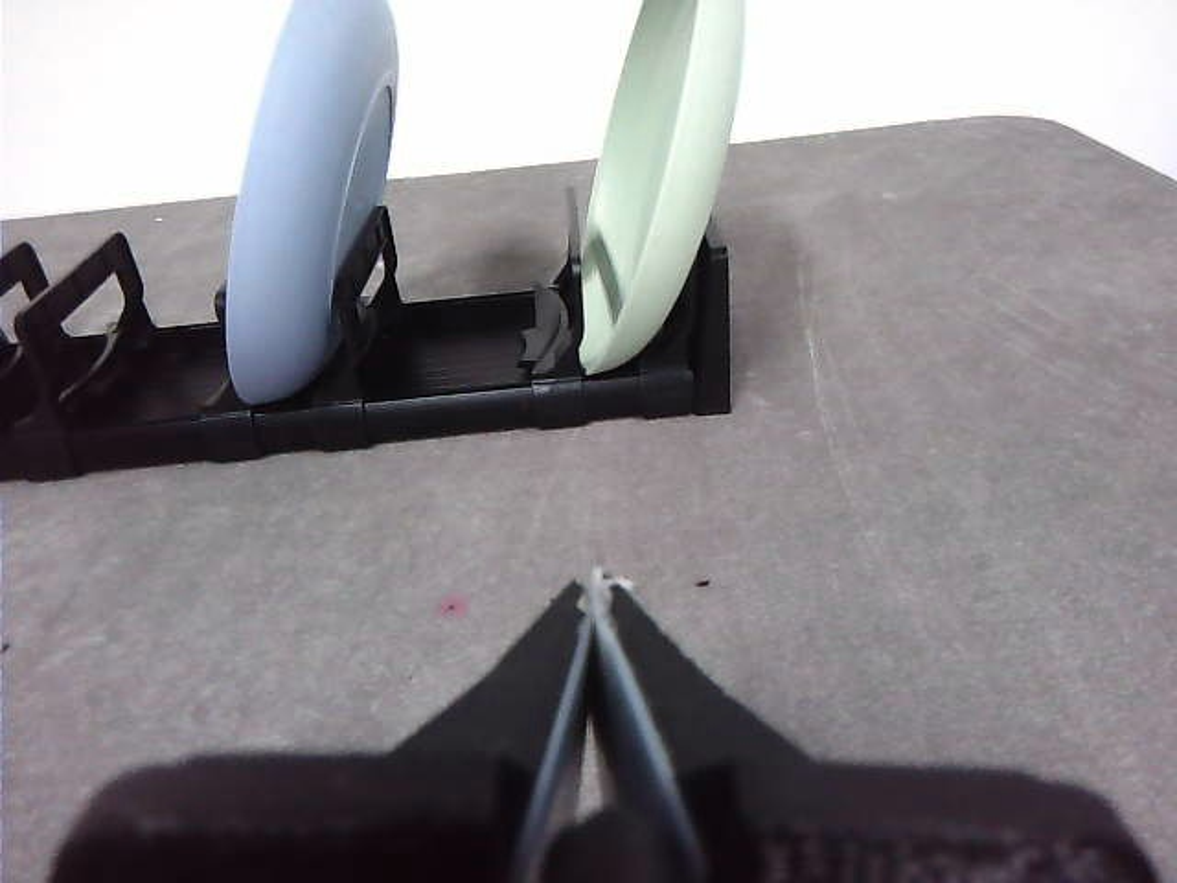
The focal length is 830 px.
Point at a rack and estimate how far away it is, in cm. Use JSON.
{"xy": [129, 396], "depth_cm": 42.5}
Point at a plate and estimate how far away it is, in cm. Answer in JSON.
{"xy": [317, 170], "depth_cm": 30.1}
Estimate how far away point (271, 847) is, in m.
0.052
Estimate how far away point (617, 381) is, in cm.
37.3
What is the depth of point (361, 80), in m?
0.314
